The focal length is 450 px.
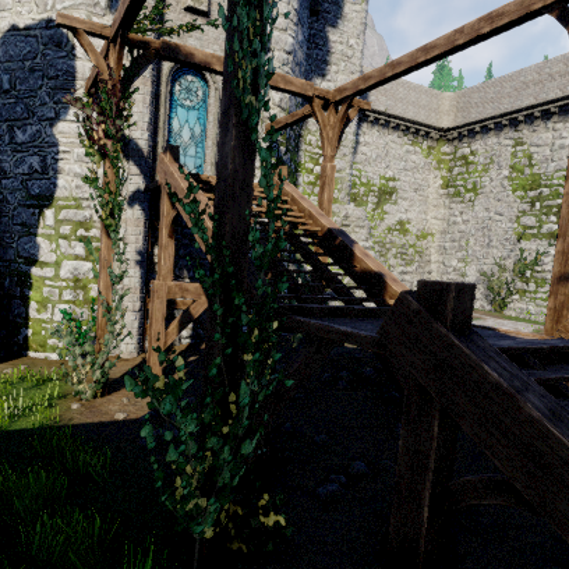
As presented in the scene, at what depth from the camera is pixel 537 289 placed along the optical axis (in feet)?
100

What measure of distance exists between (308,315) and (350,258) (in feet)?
10.2

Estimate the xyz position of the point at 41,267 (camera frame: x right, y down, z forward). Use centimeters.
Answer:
(-708, -51, 1217)

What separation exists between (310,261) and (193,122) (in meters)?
8.04

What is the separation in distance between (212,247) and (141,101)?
10.4 m

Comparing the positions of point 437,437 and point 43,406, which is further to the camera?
point 43,406

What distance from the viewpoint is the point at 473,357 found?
3609 mm

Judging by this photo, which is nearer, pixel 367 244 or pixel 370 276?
pixel 370 276

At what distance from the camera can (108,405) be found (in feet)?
29.1

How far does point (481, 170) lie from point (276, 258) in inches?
1204

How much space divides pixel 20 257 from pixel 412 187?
97.6 ft

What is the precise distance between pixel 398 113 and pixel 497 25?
26573mm

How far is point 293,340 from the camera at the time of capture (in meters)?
13.8

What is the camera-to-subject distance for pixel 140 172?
12505 mm

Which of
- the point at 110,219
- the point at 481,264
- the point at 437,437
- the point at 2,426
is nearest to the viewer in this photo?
the point at 437,437

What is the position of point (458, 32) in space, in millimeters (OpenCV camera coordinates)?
(3190, -4721, 9240)

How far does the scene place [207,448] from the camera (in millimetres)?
3881

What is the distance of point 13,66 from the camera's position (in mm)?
12263

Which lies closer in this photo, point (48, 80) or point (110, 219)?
point (110, 219)

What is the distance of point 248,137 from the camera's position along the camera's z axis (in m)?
4.17

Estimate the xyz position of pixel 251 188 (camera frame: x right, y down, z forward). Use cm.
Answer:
(-33, -88, 422)

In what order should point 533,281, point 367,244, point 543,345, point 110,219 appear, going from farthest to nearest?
point 533,281 > point 367,244 > point 110,219 > point 543,345

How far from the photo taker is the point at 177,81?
13705mm
